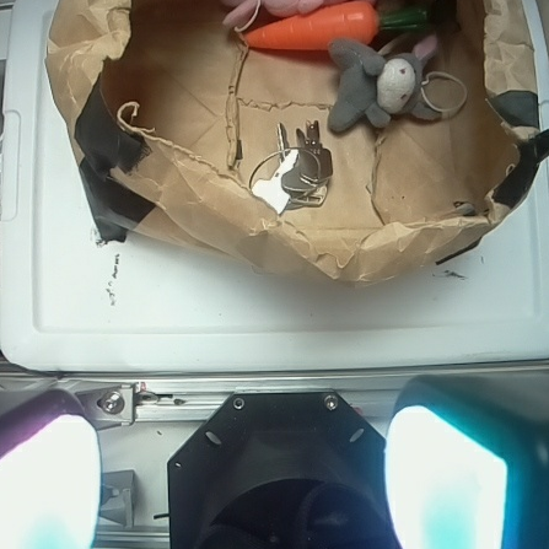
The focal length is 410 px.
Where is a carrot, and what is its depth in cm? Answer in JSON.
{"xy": [312, 26], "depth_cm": 26.7}
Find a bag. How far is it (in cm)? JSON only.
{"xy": [225, 197], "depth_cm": 17.2}
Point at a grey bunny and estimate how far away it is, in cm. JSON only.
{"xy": [377, 81], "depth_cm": 25.5}
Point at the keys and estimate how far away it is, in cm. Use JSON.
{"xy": [296, 175], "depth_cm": 28.8}
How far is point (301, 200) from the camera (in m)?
0.288
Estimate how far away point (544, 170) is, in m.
0.286
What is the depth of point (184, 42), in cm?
29.3
